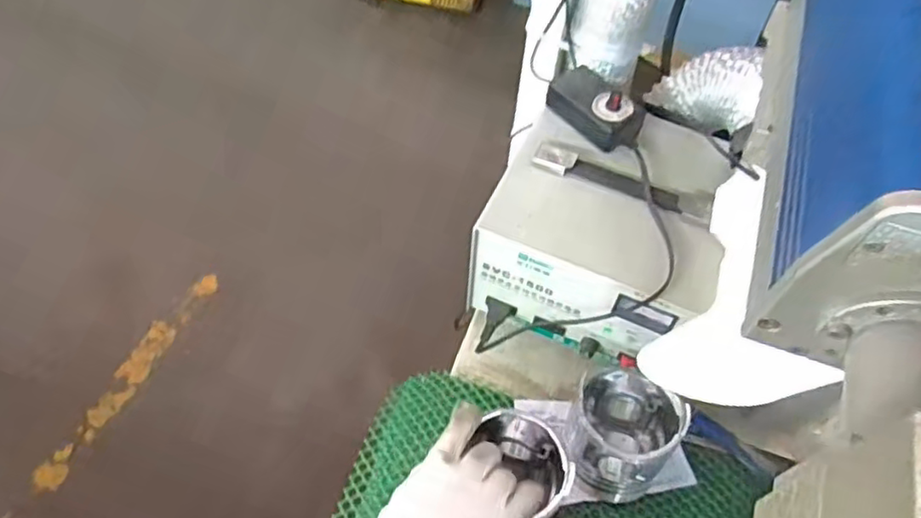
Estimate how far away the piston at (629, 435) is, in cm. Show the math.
Edge pixels: (650, 381), (587, 486)
Actual size ≈ 10.6 cm
Size in the image = √((650 - 587)² + (486 - 381)²) = 122 px
Focal length ≈ 640 px
Depth = focal length × actual size / size in the image = 640 × 10.6 / 122 = 55.6 cm
